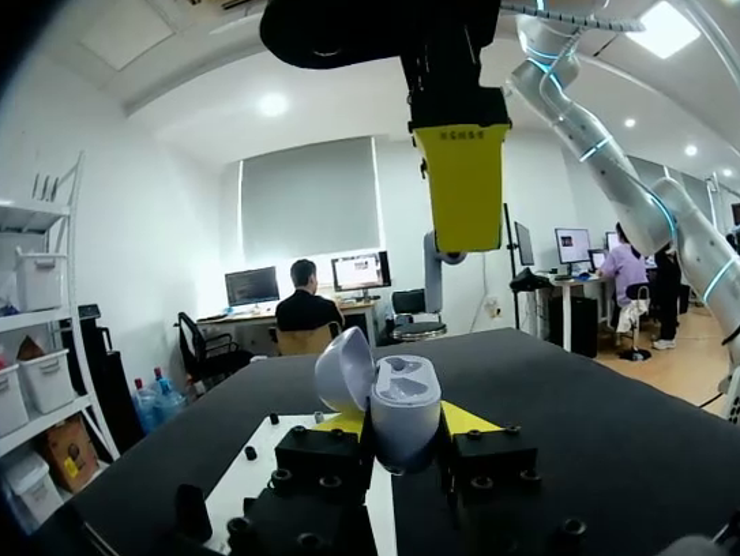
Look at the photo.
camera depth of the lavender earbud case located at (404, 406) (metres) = 0.087
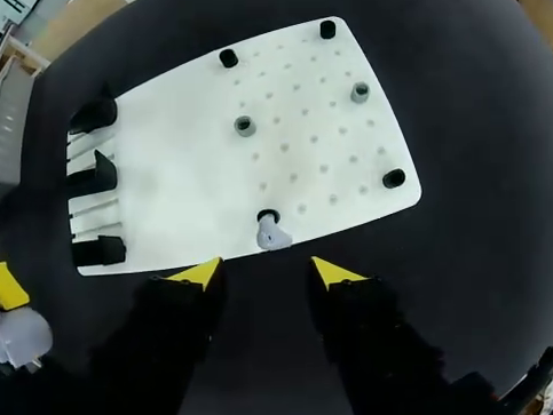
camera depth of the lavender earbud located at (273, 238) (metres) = 0.119
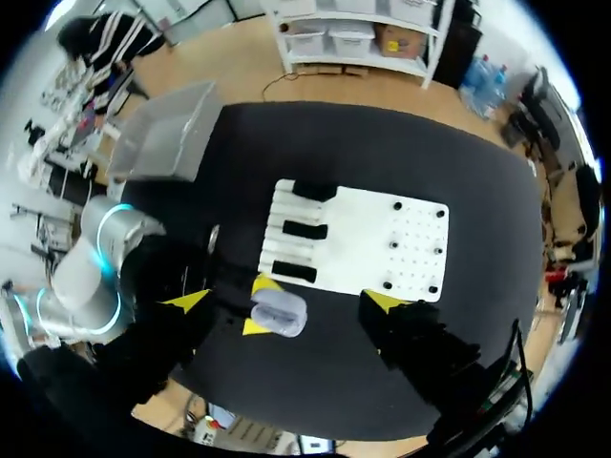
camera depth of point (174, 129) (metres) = 0.437
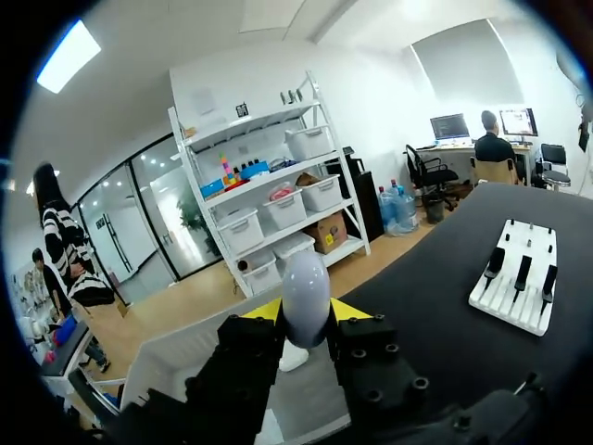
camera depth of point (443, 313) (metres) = 0.209
